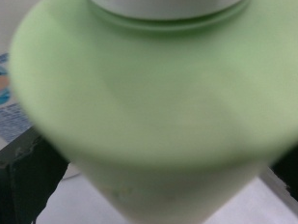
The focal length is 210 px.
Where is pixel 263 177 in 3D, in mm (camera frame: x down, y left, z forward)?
(63, -112, 203)

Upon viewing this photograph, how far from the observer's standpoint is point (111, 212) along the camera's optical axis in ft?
0.635

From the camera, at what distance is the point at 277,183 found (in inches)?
7.84

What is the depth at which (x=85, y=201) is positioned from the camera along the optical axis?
0.668 feet

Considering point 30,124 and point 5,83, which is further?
point 30,124

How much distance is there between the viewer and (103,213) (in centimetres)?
19.3

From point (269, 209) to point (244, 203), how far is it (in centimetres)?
2.1

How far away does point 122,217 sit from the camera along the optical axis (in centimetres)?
19.1

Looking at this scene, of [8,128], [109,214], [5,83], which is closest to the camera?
[5,83]

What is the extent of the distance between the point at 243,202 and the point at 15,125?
198mm

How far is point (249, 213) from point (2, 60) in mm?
216

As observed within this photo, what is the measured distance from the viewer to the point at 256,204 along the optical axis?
0.190 meters

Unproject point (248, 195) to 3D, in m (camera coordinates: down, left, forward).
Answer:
(0.078, -0.093, 0.195)

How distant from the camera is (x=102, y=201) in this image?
200mm

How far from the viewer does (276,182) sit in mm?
200

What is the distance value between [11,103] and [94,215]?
12.7 centimetres
